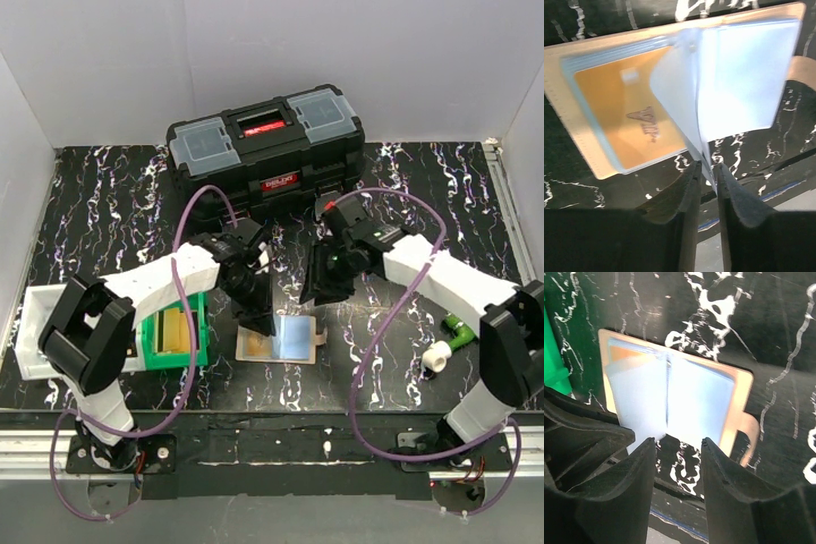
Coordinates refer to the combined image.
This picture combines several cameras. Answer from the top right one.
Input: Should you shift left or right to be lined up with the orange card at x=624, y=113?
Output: Left
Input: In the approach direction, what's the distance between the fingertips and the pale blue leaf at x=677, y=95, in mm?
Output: ~32 mm
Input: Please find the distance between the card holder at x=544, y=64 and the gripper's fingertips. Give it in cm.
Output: ~10.0 cm
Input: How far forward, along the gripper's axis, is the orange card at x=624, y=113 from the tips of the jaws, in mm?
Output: ~27 mm
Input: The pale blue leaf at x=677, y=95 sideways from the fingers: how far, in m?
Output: Left by 0.018 m
